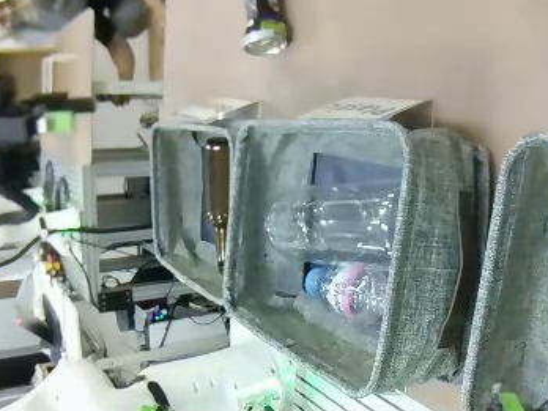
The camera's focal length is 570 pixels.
I want the one farther from the camera, the spot at pixel <65, 307> or the spot at pixel <462, 103>. Answer in a sentence.

Ranking the spot at pixel <65, 307> and the spot at pixel <462, 103> by depth, the farther comes out as the spot at pixel <65, 307>.

The spot at pixel <362, 233> and the spot at pixel <236, 407>: which one is nearer to the camera? Answer in a sentence.

Of the spot at pixel <362, 233> and the spot at pixel <236, 407>, the lower depth value goes to the spot at pixel <362, 233>.

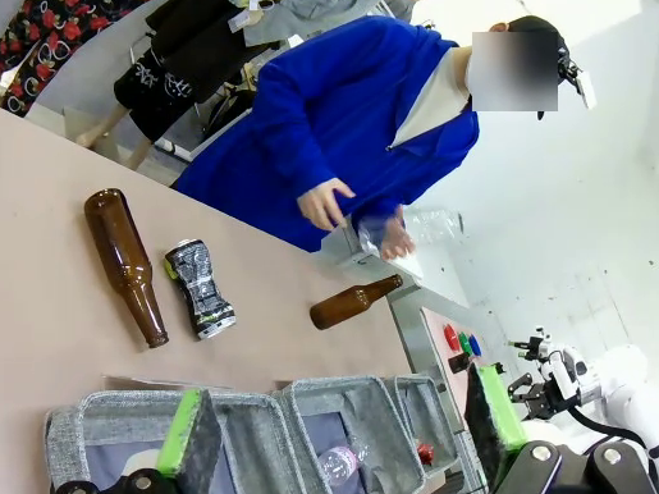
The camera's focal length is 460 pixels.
I want the one farther from the camera, the spot at pixel <278, 435> or the spot at pixel <637, 8>. Answer in a sentence.

Ranking the spot at pixel <278, 435> and the spot at pixel <637, 8> by depth, the farther comes out as the spot at pixel <637, 8>.

The spot at pixel <35, 316> and the spot at pixel <311, 27>: which one is nearer to the camera? Answer in a sentence.

Of the spot at pixel <35, 316> and the spot at pixel <311, 27>, the lower depth value goes to the spot at pixel <35, 316>.

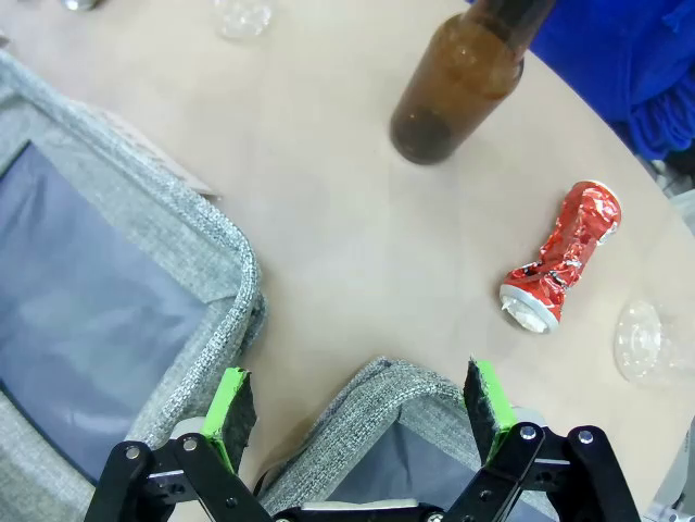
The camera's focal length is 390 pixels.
The spot at pixel <253, 115> and the spot at pixel <146, 410>: which one is nearer to the camera? Answer in a sentence.

Of the spot at pixel <253, 115> and the spot at pixel <146, 410>, the lower depth value goes to the spot at pixel <146, 410>.

